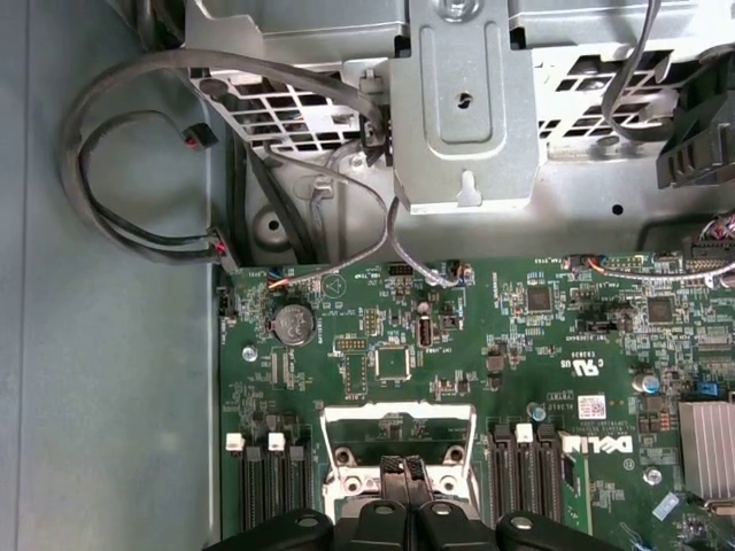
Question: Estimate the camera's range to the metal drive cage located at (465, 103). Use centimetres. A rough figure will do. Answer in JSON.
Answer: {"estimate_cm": 15}

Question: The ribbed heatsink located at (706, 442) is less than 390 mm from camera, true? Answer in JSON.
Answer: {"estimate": true}

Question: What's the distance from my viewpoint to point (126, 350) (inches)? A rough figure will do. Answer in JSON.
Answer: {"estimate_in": 6}

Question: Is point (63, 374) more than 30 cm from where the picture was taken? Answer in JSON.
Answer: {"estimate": false}

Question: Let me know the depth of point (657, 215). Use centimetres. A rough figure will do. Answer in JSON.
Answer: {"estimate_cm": 24}

